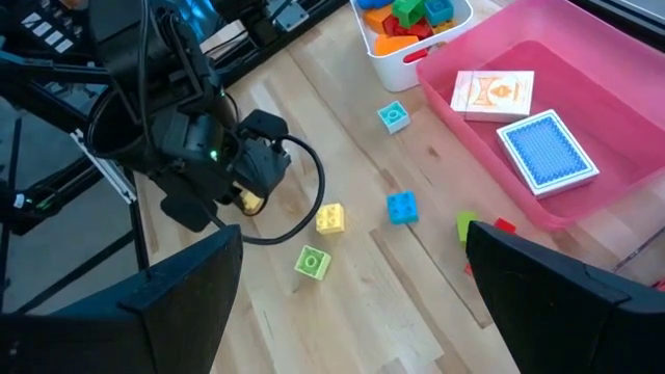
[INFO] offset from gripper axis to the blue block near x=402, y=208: Right 2.9 inches, then down 4.4 inches.
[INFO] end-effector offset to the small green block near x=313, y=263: Left 1.3 inches, then down 7.2 inches, then forward 10.3 inches.
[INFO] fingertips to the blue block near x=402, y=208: 11.9 inches.
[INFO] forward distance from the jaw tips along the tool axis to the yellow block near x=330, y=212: 11.8 inches.
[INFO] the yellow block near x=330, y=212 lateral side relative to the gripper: Left.
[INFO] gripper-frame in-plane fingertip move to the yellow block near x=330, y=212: Left 0.4 inches, then down 5.2 inches.
